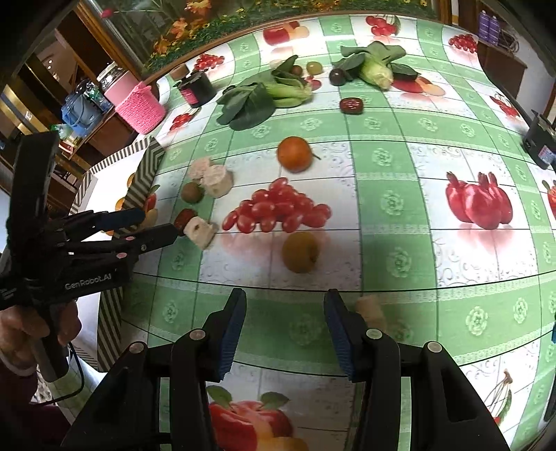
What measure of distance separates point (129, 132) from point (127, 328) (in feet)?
4.624

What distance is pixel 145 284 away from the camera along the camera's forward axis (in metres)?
0.193

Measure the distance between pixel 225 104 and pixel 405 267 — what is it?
30.0 cm

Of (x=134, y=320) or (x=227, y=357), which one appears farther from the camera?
(x=134, y=320)

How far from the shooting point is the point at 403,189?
0.508ft

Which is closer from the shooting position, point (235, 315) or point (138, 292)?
point (235, 315)

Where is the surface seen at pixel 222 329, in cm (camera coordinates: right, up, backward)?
(-2.5, -3.7, -8.0)

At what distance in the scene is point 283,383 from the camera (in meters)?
0.127

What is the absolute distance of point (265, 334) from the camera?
0.144m

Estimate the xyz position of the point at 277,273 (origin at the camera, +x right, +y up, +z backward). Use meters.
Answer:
(-0.005, -0.026, -0.159)

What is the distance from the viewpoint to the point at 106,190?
0.941 feet

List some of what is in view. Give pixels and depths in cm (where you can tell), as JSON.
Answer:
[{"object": "orange", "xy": [294, 153], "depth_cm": 16.5}, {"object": "black box", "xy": [538, 138]}, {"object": "yellow-brown fruit", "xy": [300, 251], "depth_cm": 13.9}]

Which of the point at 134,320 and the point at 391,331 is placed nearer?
the point at 391,331

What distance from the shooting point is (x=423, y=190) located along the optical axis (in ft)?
0.491

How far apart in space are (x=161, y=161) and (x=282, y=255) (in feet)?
0.842

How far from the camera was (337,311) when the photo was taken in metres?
0.093

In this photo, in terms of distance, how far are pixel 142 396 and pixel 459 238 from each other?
0.686ft

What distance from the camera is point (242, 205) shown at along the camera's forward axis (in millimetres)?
192
